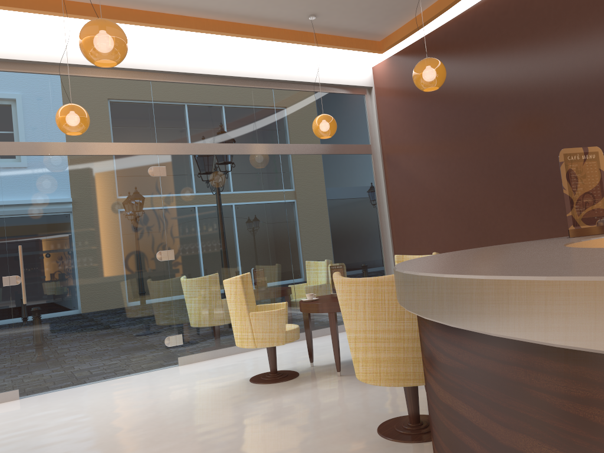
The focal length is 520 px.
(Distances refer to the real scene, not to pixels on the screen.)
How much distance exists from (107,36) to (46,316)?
3.43 m

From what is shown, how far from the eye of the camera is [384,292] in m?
2.94

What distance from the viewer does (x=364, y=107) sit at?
7815 mm

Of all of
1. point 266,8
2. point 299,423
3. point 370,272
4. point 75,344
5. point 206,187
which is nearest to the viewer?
point 299,423

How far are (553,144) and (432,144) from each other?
184 centimetres

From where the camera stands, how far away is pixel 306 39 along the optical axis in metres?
6.79

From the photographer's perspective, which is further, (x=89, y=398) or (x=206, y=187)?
(x=206, y=187)

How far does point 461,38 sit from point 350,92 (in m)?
1.88

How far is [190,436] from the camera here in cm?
358

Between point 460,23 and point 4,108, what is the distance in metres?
5.23

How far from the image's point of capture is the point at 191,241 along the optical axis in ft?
20.7

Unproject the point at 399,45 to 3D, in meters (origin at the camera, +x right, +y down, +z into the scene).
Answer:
(1.35, -2.53, 7.28)

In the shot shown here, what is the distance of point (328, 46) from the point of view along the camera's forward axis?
23.0 ft

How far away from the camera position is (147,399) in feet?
15.5

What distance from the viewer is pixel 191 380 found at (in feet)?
17.4

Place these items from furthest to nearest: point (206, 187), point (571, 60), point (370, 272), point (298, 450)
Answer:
point (370, 272), point (206, 187), point (571, 60), point (298, 450)

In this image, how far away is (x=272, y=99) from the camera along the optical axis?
7.06m

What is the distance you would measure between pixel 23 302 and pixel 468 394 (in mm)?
5340

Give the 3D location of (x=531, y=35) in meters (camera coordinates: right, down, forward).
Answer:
(2.37, -1.97, 5.39)

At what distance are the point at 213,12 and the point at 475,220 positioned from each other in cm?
393

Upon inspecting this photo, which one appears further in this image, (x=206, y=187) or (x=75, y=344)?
(x=206, y=187)

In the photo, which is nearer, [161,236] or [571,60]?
[571,60]

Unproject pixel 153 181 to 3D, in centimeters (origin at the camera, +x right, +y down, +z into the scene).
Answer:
(-175, -52, 617)
